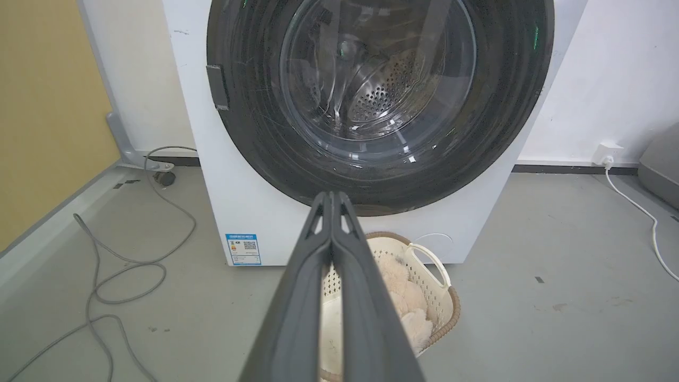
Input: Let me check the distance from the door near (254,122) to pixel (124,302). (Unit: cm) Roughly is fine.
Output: Roughly 55 centimetres.
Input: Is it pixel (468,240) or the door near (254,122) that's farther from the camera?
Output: My answer is pixel (468,240).
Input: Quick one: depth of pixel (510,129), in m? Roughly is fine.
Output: Roughly 0.43 metres from the viewpoint.
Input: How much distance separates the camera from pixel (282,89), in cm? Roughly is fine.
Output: That's 43 centimetres.
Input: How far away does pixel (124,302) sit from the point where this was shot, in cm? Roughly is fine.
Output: Looks like 59 centimetres.
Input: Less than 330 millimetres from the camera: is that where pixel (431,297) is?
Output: Nope
